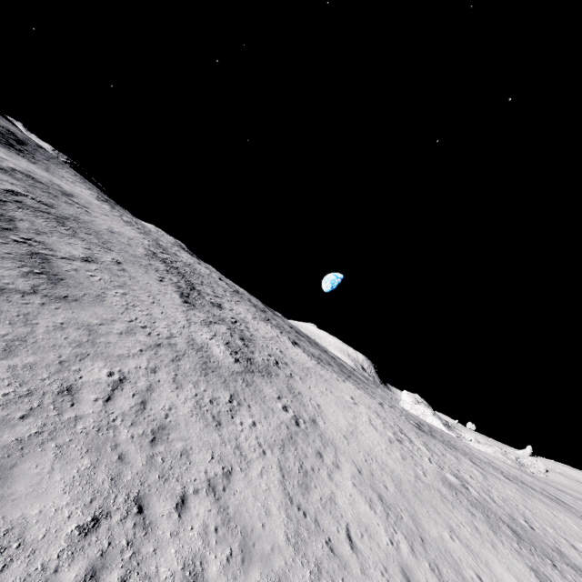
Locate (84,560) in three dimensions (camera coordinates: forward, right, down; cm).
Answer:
(544, -387, 504)

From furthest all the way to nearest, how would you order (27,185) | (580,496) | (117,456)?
(580,496) > (27,185) > (117,456)

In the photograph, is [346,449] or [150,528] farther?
[346,449]

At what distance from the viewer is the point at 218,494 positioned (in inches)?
331

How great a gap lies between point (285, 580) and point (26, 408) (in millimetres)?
7847

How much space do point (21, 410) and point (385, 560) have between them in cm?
1166

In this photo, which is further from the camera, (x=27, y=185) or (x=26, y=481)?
(x=27, y=185)

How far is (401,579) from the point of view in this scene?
912cm

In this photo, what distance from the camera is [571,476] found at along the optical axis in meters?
64.4

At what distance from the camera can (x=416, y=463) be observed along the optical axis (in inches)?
746

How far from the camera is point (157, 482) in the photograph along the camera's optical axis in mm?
7707

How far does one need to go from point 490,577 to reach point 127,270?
27.0 meters

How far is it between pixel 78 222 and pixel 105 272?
1192 cm

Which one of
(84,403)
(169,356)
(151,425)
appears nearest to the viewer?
(84,403)

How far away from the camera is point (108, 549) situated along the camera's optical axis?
580cm

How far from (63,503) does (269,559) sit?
5060 millimetres

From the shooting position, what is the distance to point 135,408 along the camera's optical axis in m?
9.66

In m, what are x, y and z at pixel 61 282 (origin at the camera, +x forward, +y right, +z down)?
(14.50, -11.44, -0.43)

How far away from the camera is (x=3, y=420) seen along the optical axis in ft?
22.6

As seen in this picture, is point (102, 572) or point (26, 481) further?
point (26, 481)

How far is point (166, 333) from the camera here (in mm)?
16469

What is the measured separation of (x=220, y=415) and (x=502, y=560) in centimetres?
1399

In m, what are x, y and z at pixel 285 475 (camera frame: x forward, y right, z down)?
(10.82, -0.22, 6.85)
